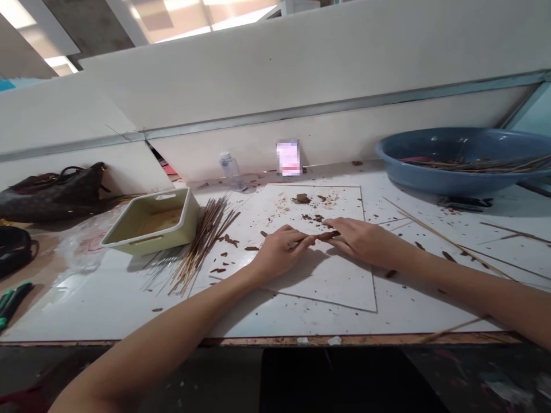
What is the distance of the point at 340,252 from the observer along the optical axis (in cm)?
37.2

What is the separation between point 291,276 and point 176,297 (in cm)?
23.6

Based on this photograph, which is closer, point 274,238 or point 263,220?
point 274,238

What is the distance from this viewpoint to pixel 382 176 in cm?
62.2

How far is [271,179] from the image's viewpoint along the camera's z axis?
723 mm

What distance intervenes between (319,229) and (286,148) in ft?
1.46

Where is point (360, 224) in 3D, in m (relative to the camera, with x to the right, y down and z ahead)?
(0.153, 0.043, 0.319)

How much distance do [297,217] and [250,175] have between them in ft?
1.38

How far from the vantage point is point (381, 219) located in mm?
451

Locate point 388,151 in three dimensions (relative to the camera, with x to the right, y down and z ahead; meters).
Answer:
(0.411, -0.268, 0.648)

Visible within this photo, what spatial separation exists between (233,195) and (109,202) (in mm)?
621

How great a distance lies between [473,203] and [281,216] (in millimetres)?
474

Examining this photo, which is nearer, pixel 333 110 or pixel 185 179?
pixel 333 110

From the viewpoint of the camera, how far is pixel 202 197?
68.5cm

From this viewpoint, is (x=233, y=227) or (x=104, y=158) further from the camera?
(x=104, y=158)

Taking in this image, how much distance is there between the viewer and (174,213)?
0.61 meters

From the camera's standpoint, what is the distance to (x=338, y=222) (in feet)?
1.07

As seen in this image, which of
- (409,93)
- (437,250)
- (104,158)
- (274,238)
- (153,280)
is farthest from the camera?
(104,158)

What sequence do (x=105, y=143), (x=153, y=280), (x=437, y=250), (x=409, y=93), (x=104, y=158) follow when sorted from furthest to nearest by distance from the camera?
(x=104, y=158) > (x=105, y=143) > (x=409, y=93) > (x=153, y=280) > (x=437, y=250)

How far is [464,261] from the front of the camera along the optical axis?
33.7 cm

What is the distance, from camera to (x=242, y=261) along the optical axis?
392 mm

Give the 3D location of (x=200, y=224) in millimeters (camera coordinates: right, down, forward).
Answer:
(-225, 70, 532)

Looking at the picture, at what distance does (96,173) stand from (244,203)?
0.67 meters
